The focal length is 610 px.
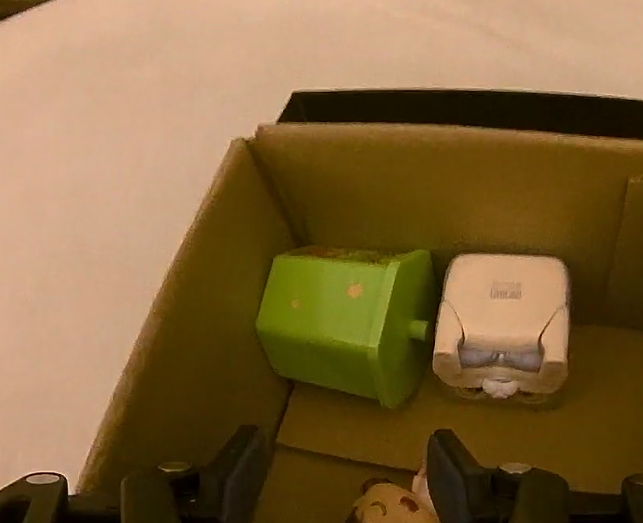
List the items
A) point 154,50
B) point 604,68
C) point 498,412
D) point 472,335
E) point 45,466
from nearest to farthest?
point 472,335
point 498,412
point 45,466
point 604,68
point 154,50

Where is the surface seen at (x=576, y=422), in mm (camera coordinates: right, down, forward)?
(93, 58, 202)

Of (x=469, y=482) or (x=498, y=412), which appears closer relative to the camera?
(x=469, y=482)

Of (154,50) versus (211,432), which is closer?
(211,432)

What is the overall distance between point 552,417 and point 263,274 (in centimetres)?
11.8

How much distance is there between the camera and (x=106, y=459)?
0.494 feet

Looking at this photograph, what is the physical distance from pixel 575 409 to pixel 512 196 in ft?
0.278

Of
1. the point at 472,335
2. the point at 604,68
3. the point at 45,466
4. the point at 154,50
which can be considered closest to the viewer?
the point at 472,335

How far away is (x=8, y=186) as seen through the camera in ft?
1.348

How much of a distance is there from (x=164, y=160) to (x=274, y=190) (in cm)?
17.5

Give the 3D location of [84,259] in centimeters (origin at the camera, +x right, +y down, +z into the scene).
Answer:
(-14.0, -0.3, 34.1)

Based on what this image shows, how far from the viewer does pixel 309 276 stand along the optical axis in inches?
8.34

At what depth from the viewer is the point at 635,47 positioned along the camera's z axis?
1.026 feet

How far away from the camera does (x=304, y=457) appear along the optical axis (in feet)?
0.746

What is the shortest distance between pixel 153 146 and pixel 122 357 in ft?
0.498

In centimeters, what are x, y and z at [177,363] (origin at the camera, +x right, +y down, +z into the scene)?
(-4.5, 3.1, 18.3)

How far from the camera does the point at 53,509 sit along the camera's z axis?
0.249ft

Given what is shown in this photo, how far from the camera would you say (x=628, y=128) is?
26.6cm

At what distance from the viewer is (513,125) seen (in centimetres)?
29.2

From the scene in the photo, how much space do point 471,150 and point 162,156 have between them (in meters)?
0.243

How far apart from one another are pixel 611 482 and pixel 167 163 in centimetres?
29.9

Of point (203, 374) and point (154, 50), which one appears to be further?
point (154, 50)

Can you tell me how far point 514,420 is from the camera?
0.689 feet
